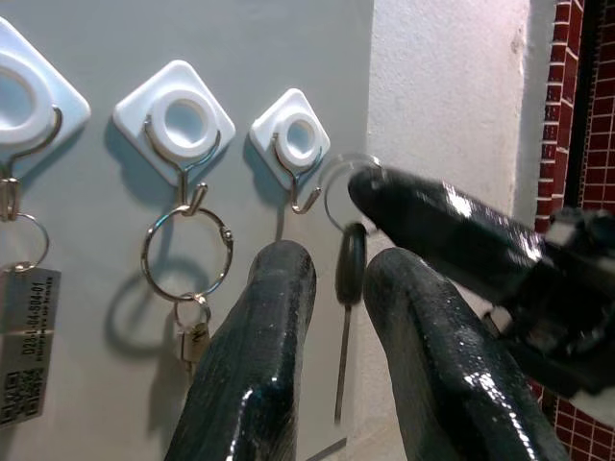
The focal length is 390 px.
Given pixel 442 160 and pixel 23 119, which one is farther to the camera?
pixel 442 160

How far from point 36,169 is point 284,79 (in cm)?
11.5

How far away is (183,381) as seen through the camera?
171mm

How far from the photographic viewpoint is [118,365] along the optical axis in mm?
152

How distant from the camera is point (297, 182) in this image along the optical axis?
204mm

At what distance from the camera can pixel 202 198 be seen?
165mm

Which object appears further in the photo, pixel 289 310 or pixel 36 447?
pixel 36 447

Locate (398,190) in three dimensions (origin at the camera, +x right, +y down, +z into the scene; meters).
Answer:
(0.031, -0.014, 0.139)

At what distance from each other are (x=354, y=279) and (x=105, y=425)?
0.387 feet

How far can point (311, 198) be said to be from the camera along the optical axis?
8.24 inches

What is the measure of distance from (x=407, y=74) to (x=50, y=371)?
0.844ft

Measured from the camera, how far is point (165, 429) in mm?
168

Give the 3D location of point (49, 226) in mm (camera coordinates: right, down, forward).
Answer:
(-89, -1, 131)

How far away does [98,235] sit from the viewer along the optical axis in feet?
0.47

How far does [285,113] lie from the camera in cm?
19.4

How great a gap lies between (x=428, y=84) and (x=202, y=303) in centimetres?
22.3

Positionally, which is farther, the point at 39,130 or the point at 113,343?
the point at 113,343
